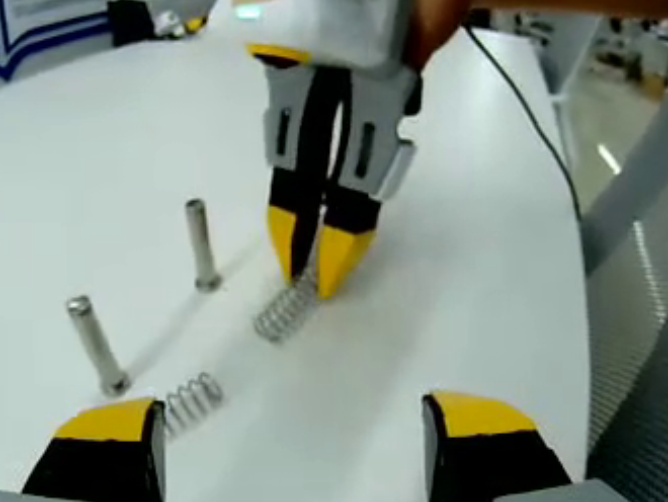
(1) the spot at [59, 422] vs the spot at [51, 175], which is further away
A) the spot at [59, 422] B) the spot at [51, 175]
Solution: B
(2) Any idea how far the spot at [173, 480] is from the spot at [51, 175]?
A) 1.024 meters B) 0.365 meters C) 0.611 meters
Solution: B
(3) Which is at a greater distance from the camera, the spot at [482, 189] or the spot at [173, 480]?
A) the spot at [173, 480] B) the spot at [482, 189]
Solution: B
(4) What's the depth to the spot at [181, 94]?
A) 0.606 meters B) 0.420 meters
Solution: A
